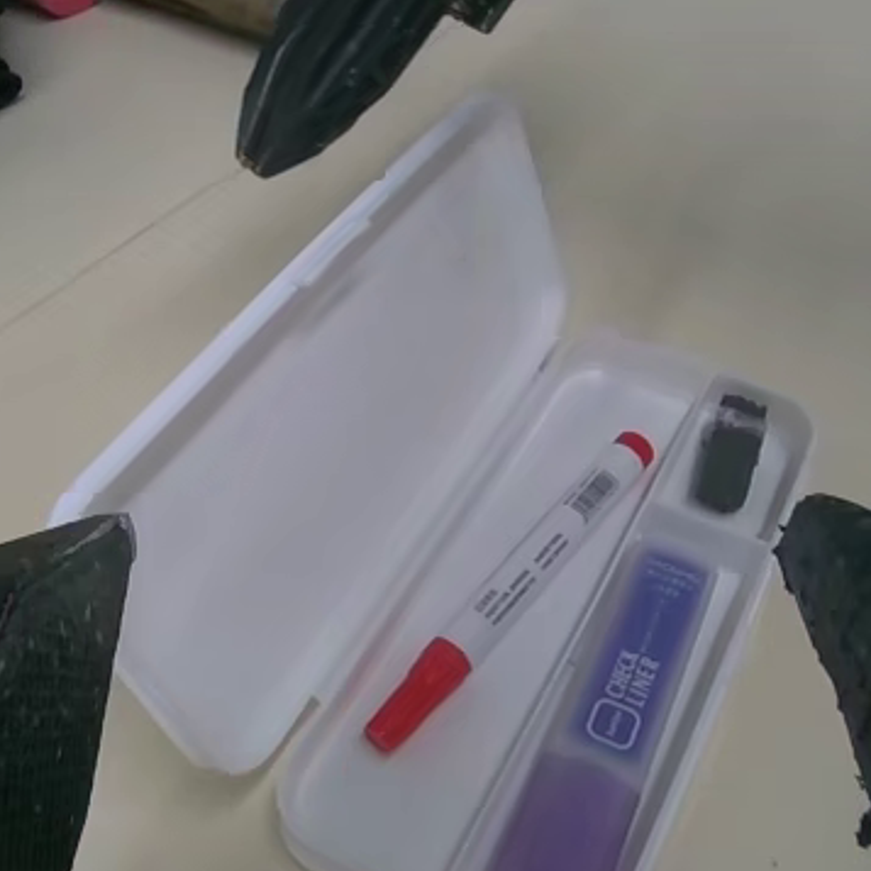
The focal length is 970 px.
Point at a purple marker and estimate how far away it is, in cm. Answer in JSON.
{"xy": [562, 845], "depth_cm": 22.0}
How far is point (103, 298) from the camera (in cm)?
37.3
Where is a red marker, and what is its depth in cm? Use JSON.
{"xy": [508, 594], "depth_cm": 25.9}
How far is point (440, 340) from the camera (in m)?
0.278
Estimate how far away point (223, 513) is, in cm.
22.2
